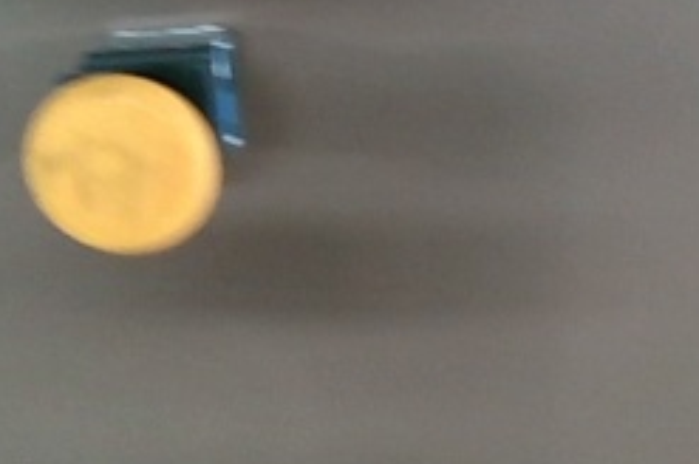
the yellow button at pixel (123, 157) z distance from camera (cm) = 22.5
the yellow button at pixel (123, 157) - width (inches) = 1.6
